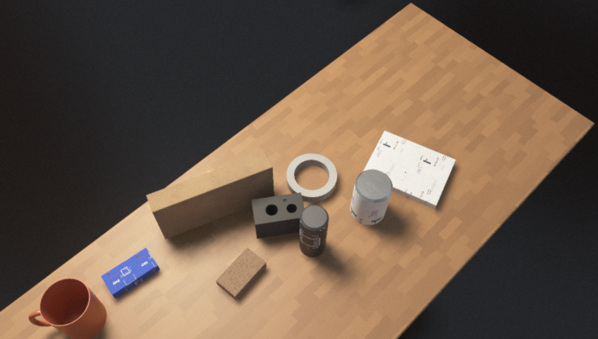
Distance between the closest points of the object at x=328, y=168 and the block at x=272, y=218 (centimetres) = 1.6
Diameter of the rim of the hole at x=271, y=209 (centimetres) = 2.5
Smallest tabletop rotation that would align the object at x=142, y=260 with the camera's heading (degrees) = 52
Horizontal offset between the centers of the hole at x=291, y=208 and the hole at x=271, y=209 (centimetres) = 4.0
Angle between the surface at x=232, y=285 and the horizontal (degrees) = 0
